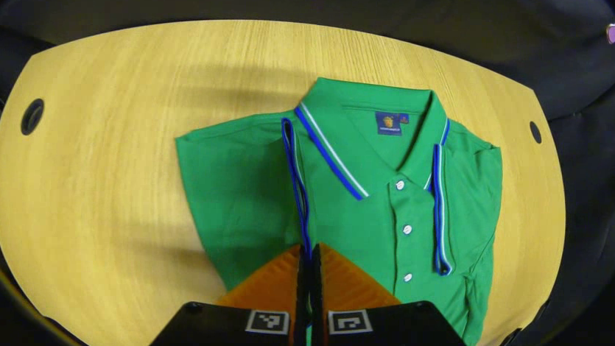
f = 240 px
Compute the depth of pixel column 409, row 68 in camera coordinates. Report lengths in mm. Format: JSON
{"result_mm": 240}
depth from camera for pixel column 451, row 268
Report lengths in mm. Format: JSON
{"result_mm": 176}
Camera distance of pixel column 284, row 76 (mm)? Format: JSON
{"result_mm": 205}
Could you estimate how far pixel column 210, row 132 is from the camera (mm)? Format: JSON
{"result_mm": 178}
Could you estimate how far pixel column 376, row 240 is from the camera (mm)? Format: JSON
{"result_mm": 181}
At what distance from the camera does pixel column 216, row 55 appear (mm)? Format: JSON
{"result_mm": 197}
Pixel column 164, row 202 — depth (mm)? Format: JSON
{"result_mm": 159}
